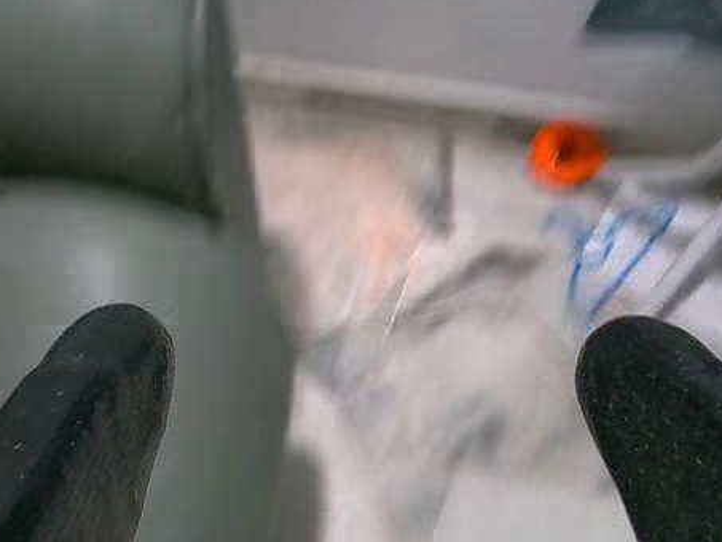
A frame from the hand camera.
Judging by eye, the spot at pixel (123, 109) is 0.380 meters from the camera.
In camera coordinates, the spot at pixel (502, 212) has a depth of 0.970 meters.
The camera is separated from the spot at pixel (498, 15) by 0.847 meters.
Of the spot at pixel (521, 435) and the spot at pixel (494, 185), the shallower in depth is the spot at pixel (521, 435).
Straight-line distance, the spot at pixel (494, 185) to the spot at pixel (502, 212): 0.050 meters.
Along the camera's viewing axis, the spot at pixel (520, 91) is 0.942 meters out.
The distance from the camera to the spot at pixel (518, 443) comes out to 0.810 meters.
